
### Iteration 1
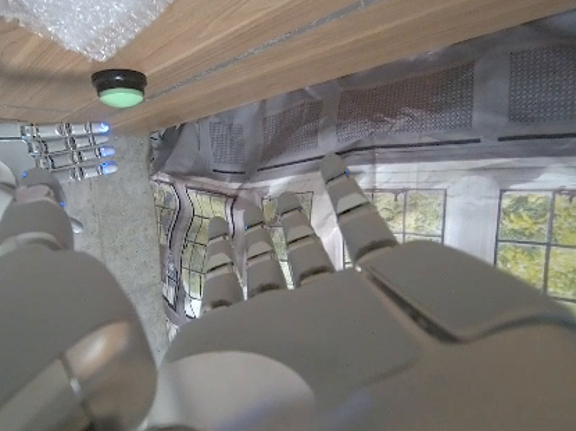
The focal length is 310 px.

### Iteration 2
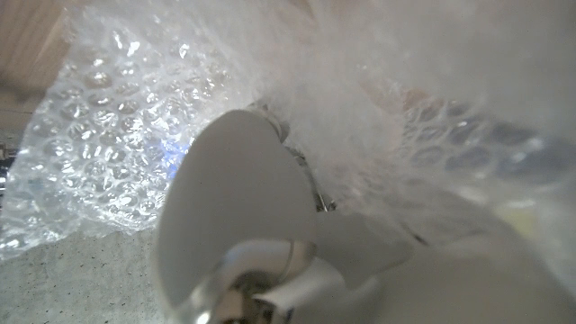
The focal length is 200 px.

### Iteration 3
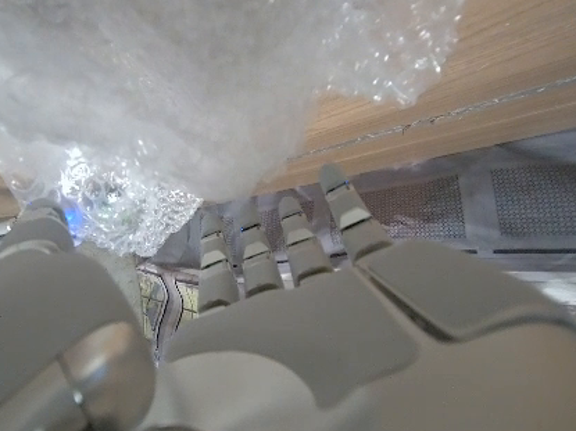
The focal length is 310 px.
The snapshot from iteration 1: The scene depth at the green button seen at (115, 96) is 45.0 cm.
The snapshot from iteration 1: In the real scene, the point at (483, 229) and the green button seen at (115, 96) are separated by 60.4 cm, point to point.
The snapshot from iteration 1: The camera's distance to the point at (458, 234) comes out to 56.2 cm.
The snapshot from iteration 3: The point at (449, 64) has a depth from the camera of 24.3 cm.
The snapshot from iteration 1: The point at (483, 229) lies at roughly 55.1 cm from the camera.
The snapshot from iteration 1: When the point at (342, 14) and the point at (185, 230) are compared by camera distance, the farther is the point at (185, 230).
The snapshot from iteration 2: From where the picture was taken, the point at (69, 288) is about 62.3 cm away.
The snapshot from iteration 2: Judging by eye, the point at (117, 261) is 72.5 cm from the camera.
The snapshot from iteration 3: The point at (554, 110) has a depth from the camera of 41.4 cm.
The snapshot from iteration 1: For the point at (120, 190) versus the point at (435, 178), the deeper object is the point at (120, 190).
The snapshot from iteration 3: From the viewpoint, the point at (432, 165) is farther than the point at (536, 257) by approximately 8.3 cm.
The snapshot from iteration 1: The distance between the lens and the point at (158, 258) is 108.5 cm.
